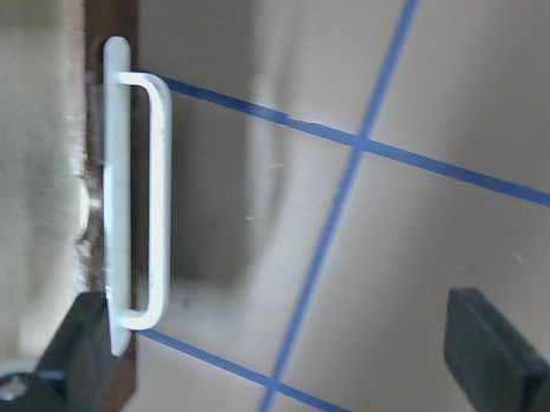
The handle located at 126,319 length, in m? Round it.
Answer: 0.16 meters
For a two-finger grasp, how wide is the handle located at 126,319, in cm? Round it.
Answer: 4 centimeters
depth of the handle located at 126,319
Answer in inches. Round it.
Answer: 14 inches
